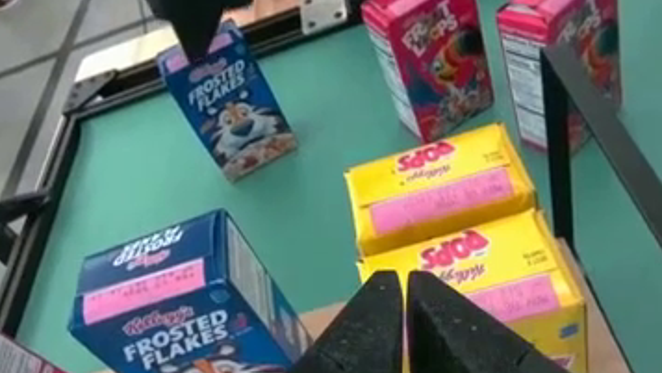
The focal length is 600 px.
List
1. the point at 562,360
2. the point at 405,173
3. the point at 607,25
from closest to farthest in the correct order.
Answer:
the point at 562,360, the point at 405,173, the point at 607,25

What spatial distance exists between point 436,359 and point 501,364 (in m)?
0.012

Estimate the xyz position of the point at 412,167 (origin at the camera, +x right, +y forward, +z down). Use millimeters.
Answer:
(33, 242, -7)

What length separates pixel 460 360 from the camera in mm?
70

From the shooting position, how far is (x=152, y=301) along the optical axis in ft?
0.806

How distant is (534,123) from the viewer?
427 millimetres

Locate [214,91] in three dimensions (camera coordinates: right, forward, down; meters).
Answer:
(-0.093, 0.484, -0.075)

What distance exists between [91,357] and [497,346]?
44.2cm

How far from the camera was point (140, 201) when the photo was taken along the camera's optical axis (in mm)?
562

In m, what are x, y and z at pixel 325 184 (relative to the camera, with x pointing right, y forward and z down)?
(-0.004, 0.496, -0.001)

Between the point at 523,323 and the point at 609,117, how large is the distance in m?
0.080

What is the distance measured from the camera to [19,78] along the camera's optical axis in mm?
2911

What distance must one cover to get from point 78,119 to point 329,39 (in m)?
0.300

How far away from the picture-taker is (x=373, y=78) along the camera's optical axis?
56.7cm

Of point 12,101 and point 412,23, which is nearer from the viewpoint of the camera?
point 412,23

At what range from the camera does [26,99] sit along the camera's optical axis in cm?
274.1

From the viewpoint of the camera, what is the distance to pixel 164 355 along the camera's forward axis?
0.272 metres

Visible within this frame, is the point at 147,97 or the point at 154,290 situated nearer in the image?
the point at 154,290

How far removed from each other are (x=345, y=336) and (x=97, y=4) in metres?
3.514

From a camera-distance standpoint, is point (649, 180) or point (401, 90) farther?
point (401, 90)

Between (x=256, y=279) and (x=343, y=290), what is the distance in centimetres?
14.7

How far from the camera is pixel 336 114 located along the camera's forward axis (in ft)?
1.808

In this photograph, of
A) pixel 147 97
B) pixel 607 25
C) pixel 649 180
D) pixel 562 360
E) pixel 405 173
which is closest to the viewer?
pixel 649 180
